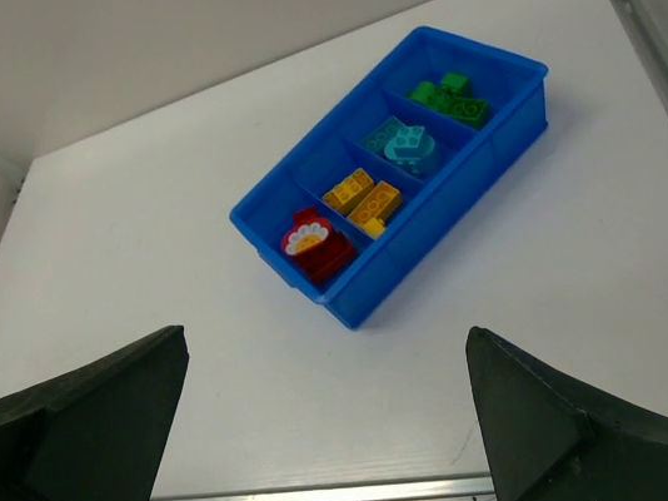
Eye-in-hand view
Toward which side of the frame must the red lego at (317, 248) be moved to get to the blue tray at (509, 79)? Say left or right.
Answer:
right
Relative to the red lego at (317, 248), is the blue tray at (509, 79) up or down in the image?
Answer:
up
